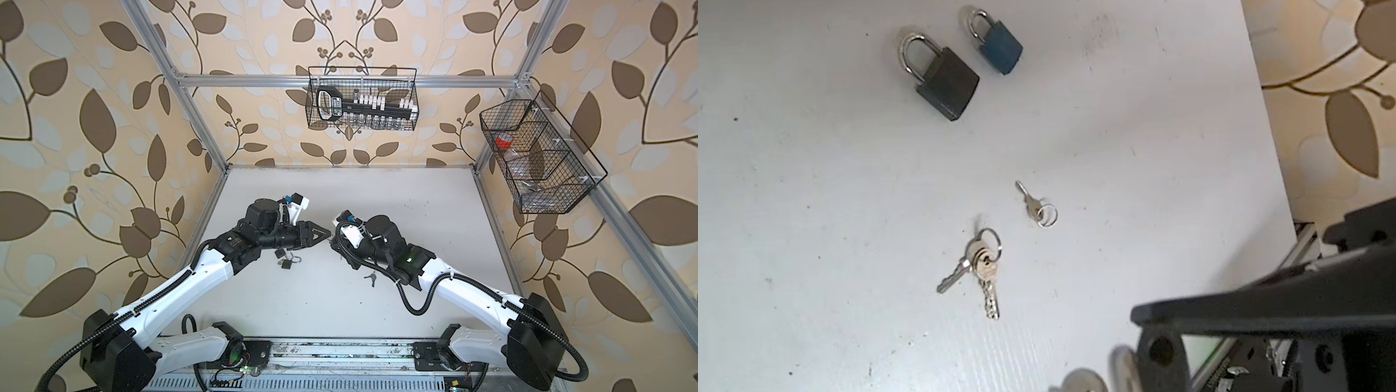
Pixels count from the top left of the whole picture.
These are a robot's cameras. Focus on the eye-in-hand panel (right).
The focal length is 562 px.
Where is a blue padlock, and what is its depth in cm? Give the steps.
Position in the image: (999, 44)
Opposite edges: (969, 13), (1015, 65)
Size in pixels = √((1015 − 969)² + (65 − 13)²) = 69 px
Real size ≈ 4.3 cm
Depth = focal length × real size / size in pixels = 562 × 4.3 / 69 = 35.0 cm
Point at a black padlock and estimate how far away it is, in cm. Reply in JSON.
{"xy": [947, 82], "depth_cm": 33.2}
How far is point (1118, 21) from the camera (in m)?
0.488
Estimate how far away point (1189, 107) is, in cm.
55.8
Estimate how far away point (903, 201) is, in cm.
31.0
